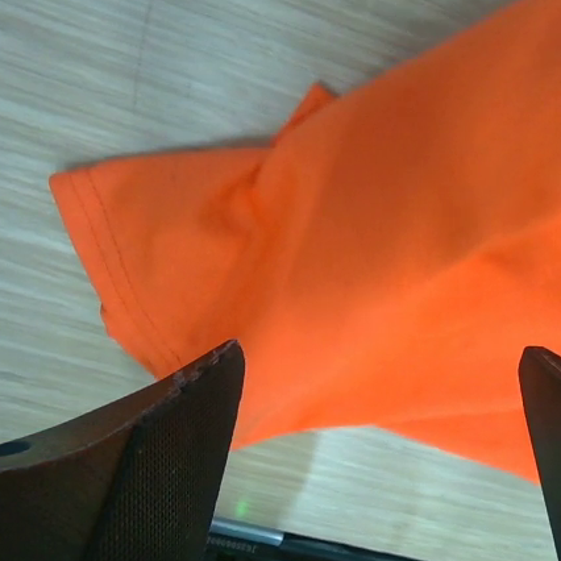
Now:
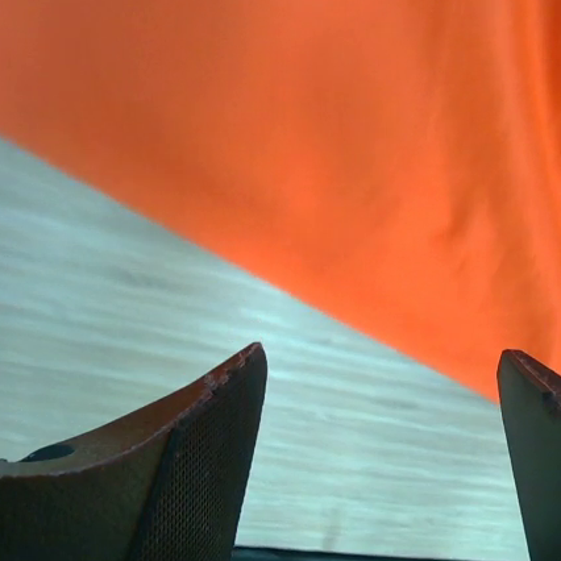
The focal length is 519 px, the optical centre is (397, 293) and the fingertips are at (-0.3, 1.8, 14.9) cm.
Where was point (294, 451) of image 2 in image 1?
[368, 472]
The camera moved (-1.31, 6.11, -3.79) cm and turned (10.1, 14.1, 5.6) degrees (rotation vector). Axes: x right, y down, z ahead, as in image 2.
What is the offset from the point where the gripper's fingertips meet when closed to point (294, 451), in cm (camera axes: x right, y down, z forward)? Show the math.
Same point in image 1: (368, 472)
Lens distortion: small
Corrected for the turn = (368, 472) rotated by (-10.1, -14.1, -5.6) degrees = (252, 602)
Shift in y = 602 − 451 = 151 px
Pixels from centre = 602 − 293 = 309 px
Depth = (focal length × move down − pixels from centre × move ahead) ÷ shift = (519 × 6.11 − 309 × (-3.79)) ÷ 151 = (3171.09 − (-1171.11)) ÷ 151 = 4342.2 ÷ 151 = 28.8 cm
Right of the camera = (x − centre x) × depth ÷ focal length = (294 − 397) × 28.8 ÷ 519 = -5.7 cm
Down from the camera = (y − centre y) × depth ÷ focal length = (451 − 293) × 28.8 ÷ 519 = 8.8 cm
From the fingertips = (right, down, depth) − fingertips = (-5.7, 8.8, 28.8) − (-0.3, 1.8, 14.9) = (-5.4, 7.0, 13.9) cm
Would closing now pinch that exact spot? no
